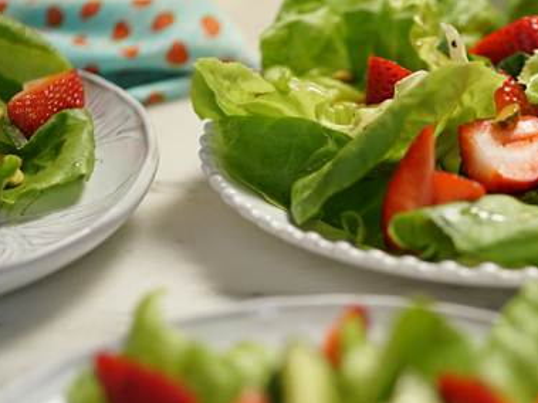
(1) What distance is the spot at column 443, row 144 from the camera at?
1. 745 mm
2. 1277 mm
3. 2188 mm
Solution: 1.
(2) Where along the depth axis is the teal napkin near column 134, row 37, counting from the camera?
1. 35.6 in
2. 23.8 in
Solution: 1.
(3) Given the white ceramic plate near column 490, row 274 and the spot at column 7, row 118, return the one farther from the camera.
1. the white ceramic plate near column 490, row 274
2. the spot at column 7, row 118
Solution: 2.
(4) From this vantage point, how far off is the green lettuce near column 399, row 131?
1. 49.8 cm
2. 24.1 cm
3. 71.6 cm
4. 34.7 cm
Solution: 3.
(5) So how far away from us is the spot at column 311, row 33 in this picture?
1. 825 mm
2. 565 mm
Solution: 1.
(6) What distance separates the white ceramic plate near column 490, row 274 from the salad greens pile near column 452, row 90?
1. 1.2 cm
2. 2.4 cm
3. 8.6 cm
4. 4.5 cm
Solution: 3.
